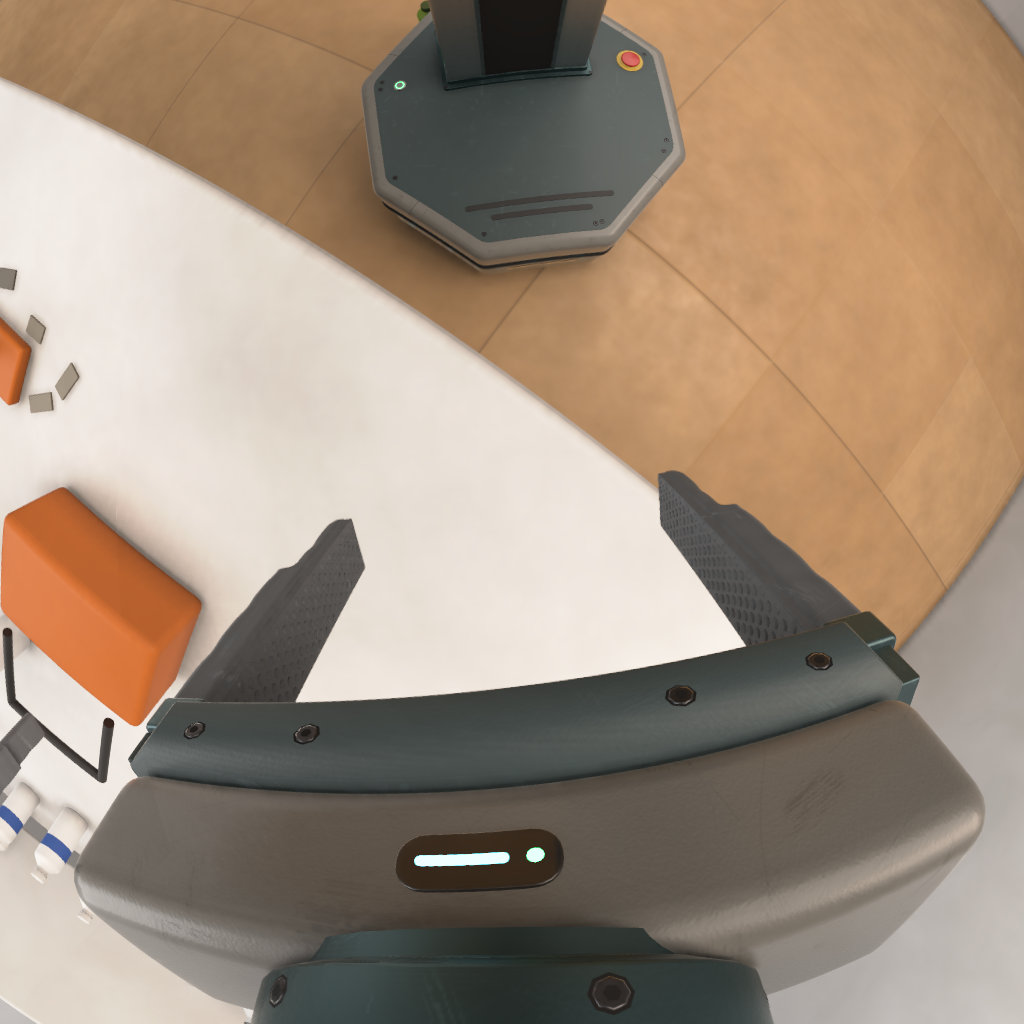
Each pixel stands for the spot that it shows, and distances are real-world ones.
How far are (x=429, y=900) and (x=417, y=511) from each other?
1.107 feet

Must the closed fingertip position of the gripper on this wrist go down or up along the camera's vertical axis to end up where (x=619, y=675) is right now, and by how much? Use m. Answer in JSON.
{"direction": "down", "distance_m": 0.022}

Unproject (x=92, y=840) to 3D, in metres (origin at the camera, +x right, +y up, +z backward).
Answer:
(-0.063, -0.049, -0.045)

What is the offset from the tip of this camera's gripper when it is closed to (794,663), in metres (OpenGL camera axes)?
(0.047, -0.020, 0.140)

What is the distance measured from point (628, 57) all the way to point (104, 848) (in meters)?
1.039

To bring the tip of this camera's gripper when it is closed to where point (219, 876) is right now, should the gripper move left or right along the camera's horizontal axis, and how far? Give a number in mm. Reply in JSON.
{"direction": "left", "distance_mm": 34}

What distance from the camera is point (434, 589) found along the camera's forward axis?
394 millimetres

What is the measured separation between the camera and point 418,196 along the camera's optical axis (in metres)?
0.711

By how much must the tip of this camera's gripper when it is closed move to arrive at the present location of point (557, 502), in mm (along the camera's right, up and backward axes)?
(36, 11, -162)

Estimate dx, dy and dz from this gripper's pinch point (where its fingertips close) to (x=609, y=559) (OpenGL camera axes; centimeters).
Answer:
(7.8, -3.3, -17.8)

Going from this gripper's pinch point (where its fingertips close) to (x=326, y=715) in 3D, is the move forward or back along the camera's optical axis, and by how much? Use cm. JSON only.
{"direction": "back", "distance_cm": 13.3}

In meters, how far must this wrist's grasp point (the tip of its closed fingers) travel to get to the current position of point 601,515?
0.180

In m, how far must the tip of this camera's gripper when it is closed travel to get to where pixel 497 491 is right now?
0.160

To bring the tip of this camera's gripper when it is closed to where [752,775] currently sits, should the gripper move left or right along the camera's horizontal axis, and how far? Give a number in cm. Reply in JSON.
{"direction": "right", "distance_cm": 3.2}

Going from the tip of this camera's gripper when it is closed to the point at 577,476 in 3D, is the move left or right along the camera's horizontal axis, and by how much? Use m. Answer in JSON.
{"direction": "right", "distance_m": 0.050}

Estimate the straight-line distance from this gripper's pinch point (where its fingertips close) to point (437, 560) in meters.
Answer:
0.189

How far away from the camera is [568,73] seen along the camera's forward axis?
0.622m

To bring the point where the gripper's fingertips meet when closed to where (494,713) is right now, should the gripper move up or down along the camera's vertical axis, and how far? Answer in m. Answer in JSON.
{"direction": "down", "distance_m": 0.026}

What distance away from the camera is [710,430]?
1.116 m

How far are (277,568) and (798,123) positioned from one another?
142.2 cm
